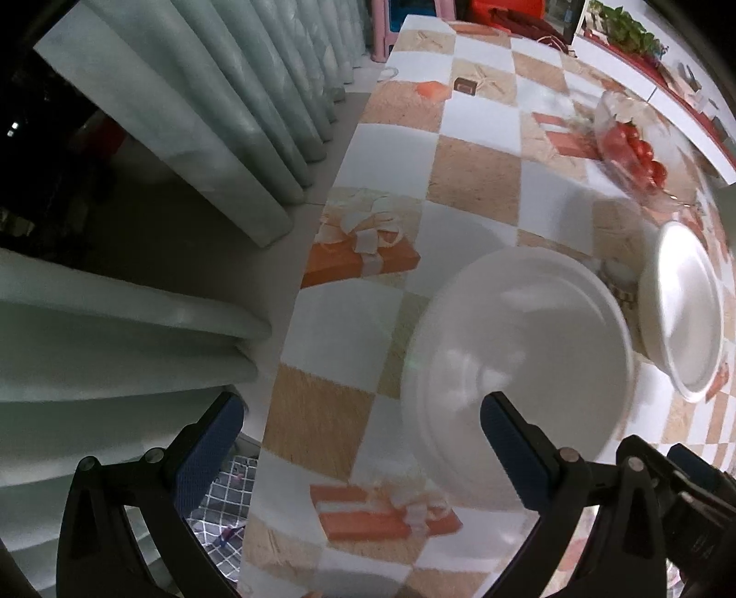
[request] The white plate at (520, 376) closer than the spot at (491, 496)? Answer yes or no.
[reply] no
[request] Depth difference? the spot at (239, 377) vs. the spot at (162, 360).
[reply] 0.256 m behind.
[request] Check whether the distance from the camera to the checkered table at (478, 183) is below 0.09 m. Answer yes or no.
[reply] no
[request] What distance is the spot at (580, 164) from the camera at?
[reply] Estimated at 0.157 m.
[request] Where along the depth axis is the spot at (239, 127), counting from the camera?
[reply] 0.429 m from the camera.
[request] Given the spot at (276, 181) and the spot at (296, 389), return the one closer to the camera.
[reply] The spot at (296, 389) is closest.
[request] Next, the distance between the white plate at (520, 376) and the spot at (239, 377).
[reply] About 0.681 m apart.
